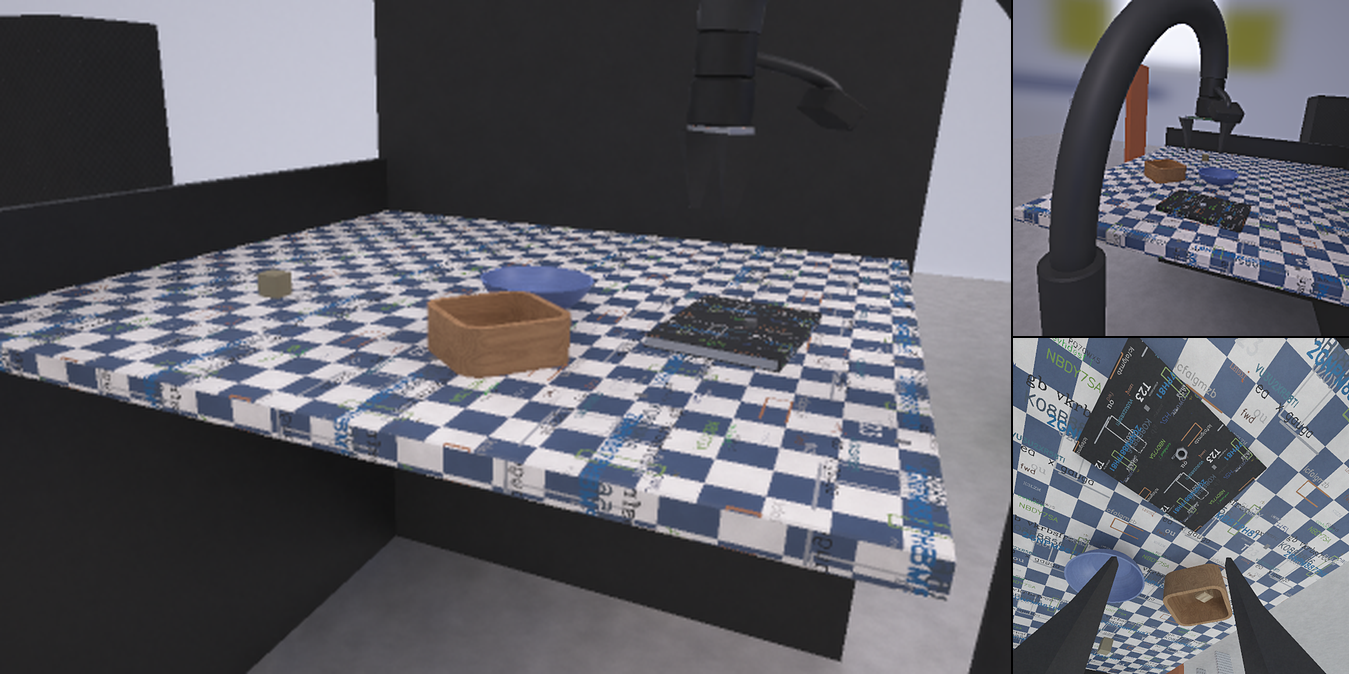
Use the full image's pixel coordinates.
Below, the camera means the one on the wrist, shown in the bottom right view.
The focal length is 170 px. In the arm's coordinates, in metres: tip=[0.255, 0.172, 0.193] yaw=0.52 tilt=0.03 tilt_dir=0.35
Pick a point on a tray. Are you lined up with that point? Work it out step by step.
Tray: at (1187, 603)
Where the gripper would land: (1175, 491)
Error right in the image ≈ 0.021 m
Error up in the image ≈ -0.282 m
Image right, in the arm's axes = (cos(yaw), sin(yaw)) = (cos(0.52), sin(0.52)) = (0.868, 0.497)
Image up, in the arm's axes = (-sin(yaw), cos(yaw)) = (-0.497, 0.868)
Move = error right · image right + error up · image up = 0.021 · (0.868, 0.497) + (-0.282) · (-0.497, 0.868) = (0.158, -0.234) m
New position = tip + move = (0.255, 0.172) + (0.158, -0.234) = (0.413, -0.062) m
Length of the move = √(0.158² + (-0.234)²) = 0.282 m
Lined up (within 0.02 m)? 0.282 ≥ 0.02, so no
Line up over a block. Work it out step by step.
Block: at (1204, 595)
Where the gripper would land: (1175, 491)
Error right in the image ≈ 0.052 m
Error up in the image ≈ -0.212 m
Image right, in the arm's axes = (cos(yaw), sin(yaw)) = (cos(0.52), sin(0.52)) = (0.868, 0.497)
Image up, in the arm's axes = (-sin(yaw), cos(yaw)) = (-0.497, 0.868)
Move = error right · image right + error up · image up = 0.052 · (0.868, 0.497) + (-0.212) · (-0.497, 0.868) = (0.150, -0.158) m
New position = tip + move = (0.255, 0.172) + (0.150, -0.158) = (0.405, 0.014) m
Length of the move = √(0.150² + (-0.158)²) = 0.218 m
Lined up before moving (within 0.02 m)? 0.218 ≥ 0.02, so no
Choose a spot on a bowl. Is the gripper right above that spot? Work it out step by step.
Bowl: at (1091, 563)
Where the gripper would land: (1175, 491)
Error right in the image ≈ -0.157 m
Error up in the image ≈ -0.149 m
Image right, in the arm's axes = (cos(yaw), sin(yaw)) = (cos(0.52), sin(0.52)) = (0.868, 0.497)
Image up, in the arm's axes = (-sin(yaw), cos(yaw)) = (-0.497, 0.868)
Move = error right · image right + error up · image up = -0.157 · (0.868, 0.497) + (-0.149) · (-0.497, 0.868) = (-0.062, -0.207) m
New position = tip + move = (0.255, 0.172) + (-0.062, -0.207) = (0.193, -0.035) m
Length of the move = √((-0.062)² + (-0.207)²) = 0.216 m
Lined up (within 0.02 m)? 0.216 ≥ 0.02, so no
